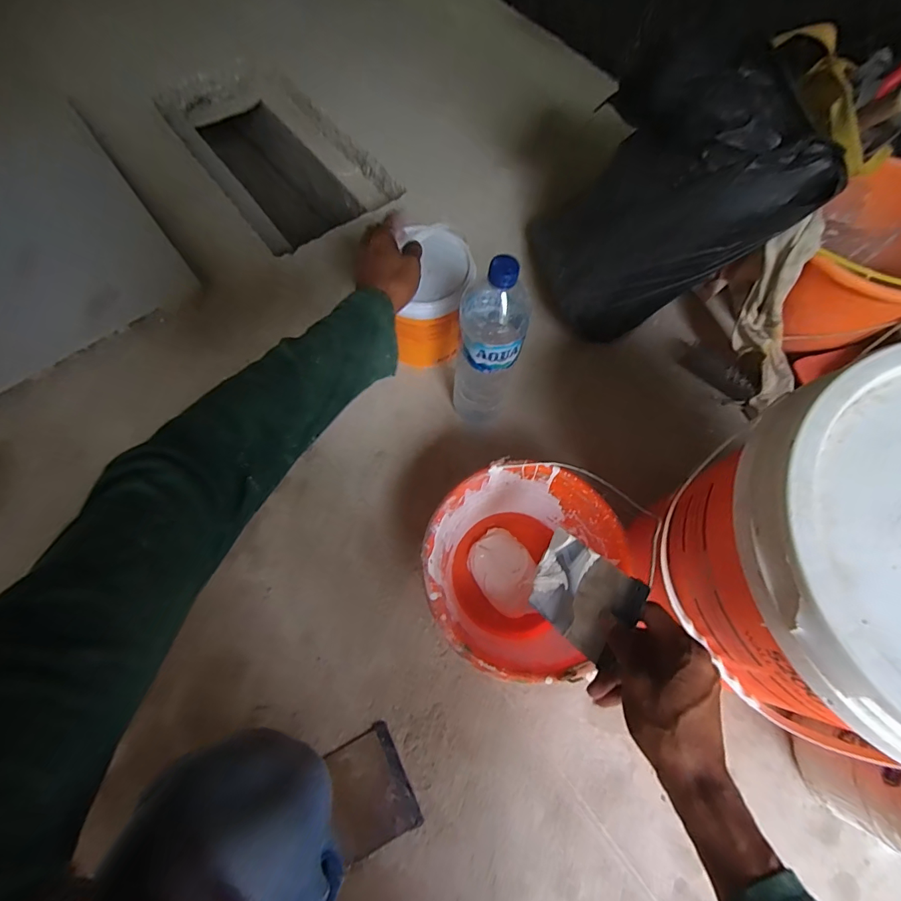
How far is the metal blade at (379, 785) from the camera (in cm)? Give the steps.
Endpoints: (344, 743), (385, 845)
Physical span: about 13.7 cm
Span in pixels = sqrt((385 - 344)^2 + (845 - 743)^2) = 110 px
Focal length: about 440 px
Depth = focal length * physical span / span in pixels = 440 * 13.7 / 110 = 54.8 cm
